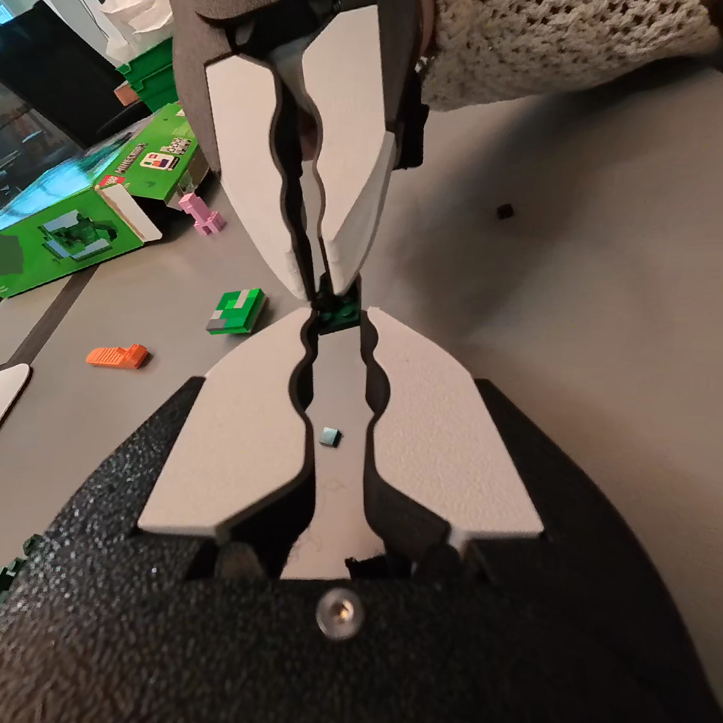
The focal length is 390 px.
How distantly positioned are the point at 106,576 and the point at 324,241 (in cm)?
10.7

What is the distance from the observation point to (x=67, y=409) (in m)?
0.284

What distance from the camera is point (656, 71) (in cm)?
26.7

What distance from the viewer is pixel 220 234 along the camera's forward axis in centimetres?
36.8

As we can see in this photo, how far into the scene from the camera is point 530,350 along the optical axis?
0.178 m

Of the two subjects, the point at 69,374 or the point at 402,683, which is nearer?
the point at 402,683

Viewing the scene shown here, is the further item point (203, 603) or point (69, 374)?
point (69, 374)

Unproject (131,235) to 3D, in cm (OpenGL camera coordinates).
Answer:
(-25.3, 14.0, -40.7)

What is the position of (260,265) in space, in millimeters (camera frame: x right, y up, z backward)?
(-82, 78, -305)

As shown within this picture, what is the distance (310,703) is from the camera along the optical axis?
4.4 centimetres

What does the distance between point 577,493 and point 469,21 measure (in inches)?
8.90

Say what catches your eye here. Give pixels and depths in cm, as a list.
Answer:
- worktop [577, 328]: 17.6 cm
- dark green block [341, 314]: 13.8 cm

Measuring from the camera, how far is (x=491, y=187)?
257mm

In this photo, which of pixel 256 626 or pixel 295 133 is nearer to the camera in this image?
pixel 256 626

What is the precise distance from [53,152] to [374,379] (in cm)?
418.2

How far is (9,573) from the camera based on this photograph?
0.198 m

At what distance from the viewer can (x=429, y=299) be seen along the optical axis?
0.712 ft

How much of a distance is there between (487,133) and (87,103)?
4.689 ft
